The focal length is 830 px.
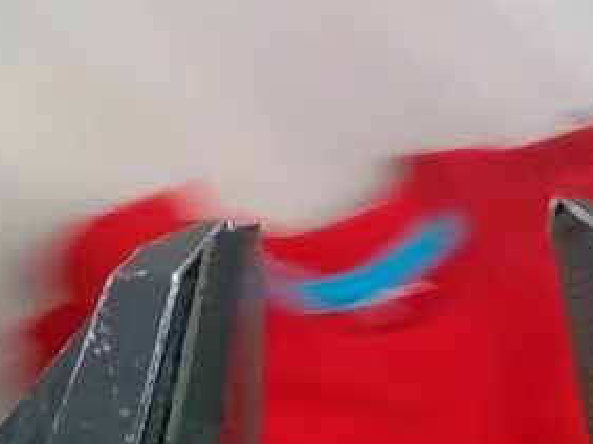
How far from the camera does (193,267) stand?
0.076 metres

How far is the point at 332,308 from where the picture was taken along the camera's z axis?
0.700ft

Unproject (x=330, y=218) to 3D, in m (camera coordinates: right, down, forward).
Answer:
(0.010, -0.001, 0.243)

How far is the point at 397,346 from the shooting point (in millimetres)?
213

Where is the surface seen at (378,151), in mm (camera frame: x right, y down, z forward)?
(28, -24, 283)

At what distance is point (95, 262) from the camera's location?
0.183 metres

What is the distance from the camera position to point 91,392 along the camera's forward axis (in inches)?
2.48

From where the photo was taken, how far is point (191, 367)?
0.212 feet

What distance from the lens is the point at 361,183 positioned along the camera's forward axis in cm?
26.4

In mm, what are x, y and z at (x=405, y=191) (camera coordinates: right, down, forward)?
(35, -10, 267)

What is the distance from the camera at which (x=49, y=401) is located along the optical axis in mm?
63

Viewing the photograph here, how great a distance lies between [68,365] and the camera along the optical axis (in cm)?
6.5
